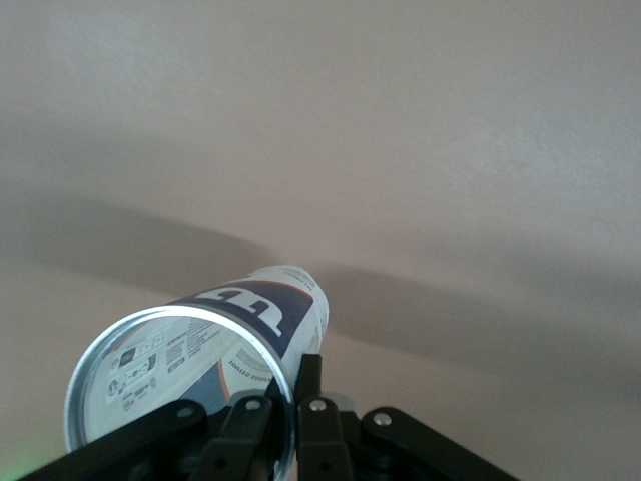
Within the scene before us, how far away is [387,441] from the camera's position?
10.2 centimetres

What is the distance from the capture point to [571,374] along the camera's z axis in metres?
0.433

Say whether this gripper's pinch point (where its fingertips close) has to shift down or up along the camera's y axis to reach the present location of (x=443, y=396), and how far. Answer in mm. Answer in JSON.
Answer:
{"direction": "down", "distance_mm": 110}

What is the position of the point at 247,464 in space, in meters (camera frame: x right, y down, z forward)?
(-0.017, 0.049, 0.085)

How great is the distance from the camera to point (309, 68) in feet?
1.175

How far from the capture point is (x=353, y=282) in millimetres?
406

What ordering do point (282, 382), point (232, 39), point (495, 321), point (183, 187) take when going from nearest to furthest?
point (282, 382)
point (232, 39)
point (183, 187)
point (495, 321)

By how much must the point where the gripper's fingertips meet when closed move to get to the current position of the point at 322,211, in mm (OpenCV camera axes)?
(9, -95, 225)

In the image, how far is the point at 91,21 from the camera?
34.8cm

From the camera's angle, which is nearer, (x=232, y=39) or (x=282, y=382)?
(x=282, y=382)

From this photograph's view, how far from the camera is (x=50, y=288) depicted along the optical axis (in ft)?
1.334

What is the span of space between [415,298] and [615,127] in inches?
10.00

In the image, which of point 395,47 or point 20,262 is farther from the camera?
point 20,262

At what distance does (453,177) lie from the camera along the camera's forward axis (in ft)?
1.255

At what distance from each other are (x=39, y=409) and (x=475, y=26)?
2.003 ft

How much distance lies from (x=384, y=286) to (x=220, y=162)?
8.14 inches

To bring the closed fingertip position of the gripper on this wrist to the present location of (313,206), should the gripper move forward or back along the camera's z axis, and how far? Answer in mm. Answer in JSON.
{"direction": "forward", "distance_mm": 224}

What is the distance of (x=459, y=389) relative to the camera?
1.434 feet

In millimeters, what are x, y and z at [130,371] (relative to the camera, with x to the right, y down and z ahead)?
(-83, 55, 166)

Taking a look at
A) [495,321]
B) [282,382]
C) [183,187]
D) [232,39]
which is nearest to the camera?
[282,382]

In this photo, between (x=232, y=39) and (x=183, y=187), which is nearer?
(x=232, y=39)

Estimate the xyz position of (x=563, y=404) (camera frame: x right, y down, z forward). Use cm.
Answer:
(27.6, 18.3, 44.2)

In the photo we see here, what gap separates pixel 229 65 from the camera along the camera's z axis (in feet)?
1.171

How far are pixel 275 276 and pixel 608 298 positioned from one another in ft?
1.263

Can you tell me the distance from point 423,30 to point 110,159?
0.320 meters

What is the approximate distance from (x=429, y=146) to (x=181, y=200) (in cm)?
24.9

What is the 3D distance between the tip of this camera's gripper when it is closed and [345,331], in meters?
0.259
